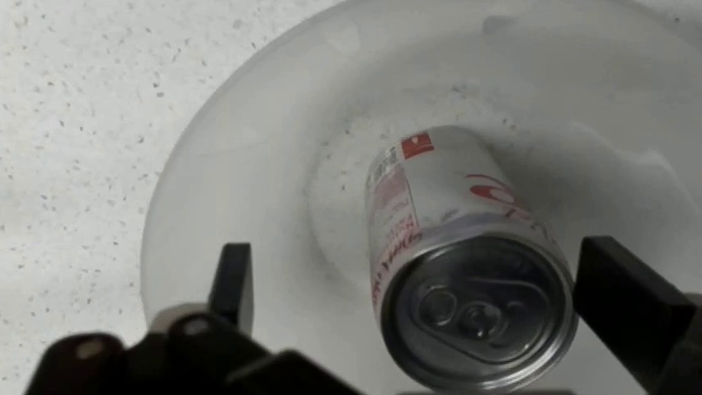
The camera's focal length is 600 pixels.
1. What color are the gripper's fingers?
The gripper's fingers are black.
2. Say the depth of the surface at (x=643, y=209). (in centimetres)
I'd estimate 25.4 cm.
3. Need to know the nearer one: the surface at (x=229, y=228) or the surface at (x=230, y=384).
I'd say the surface at (x=230, y=384).
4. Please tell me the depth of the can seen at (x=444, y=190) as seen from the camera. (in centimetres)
Somewhere near 19.7 cm.
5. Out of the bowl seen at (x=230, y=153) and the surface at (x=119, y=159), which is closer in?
I'd say the bowl seen at (x=230, y=153).
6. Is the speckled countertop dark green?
No, the speckled countertop is whitish, not dark green.
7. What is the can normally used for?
It is normally used to hold a drink.
